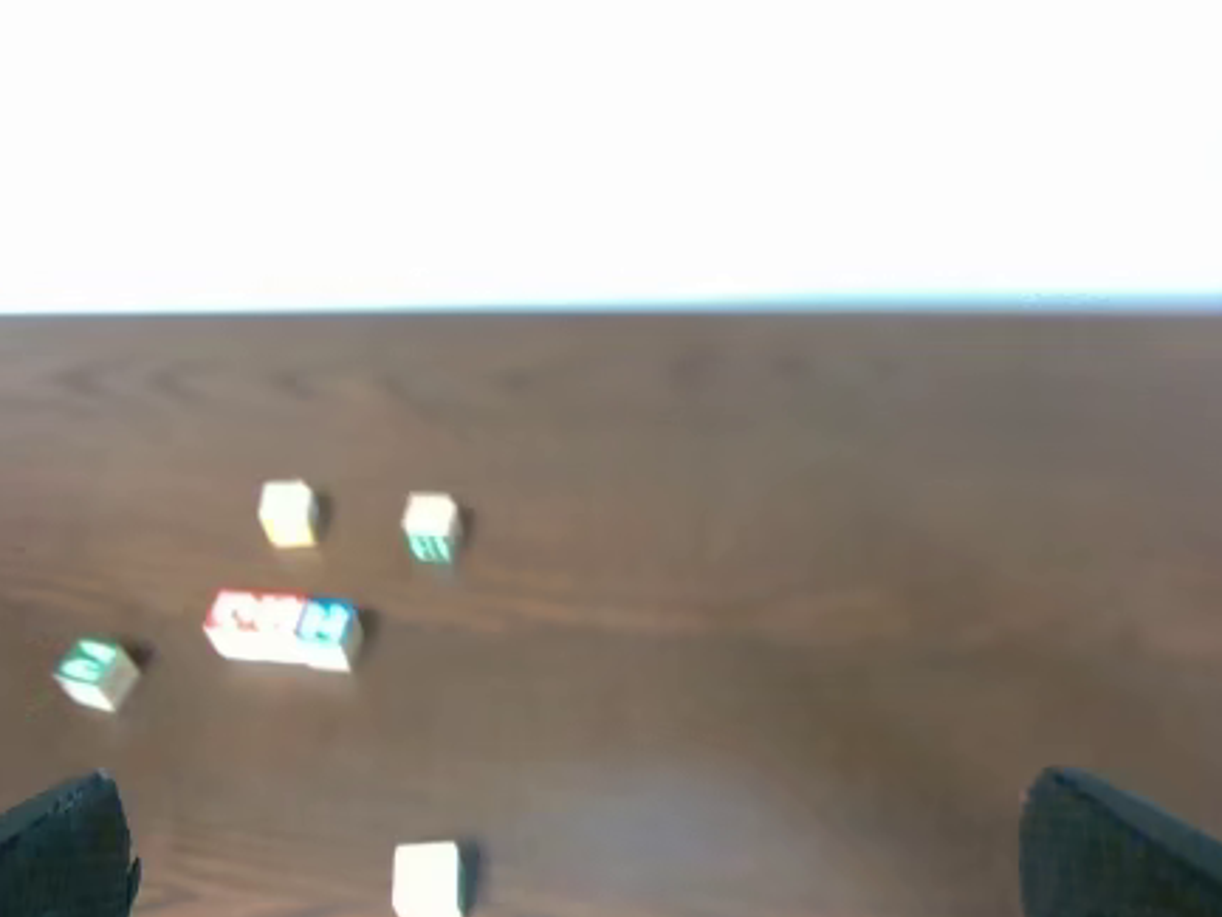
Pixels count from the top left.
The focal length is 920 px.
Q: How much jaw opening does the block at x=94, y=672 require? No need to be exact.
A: ~4 cm
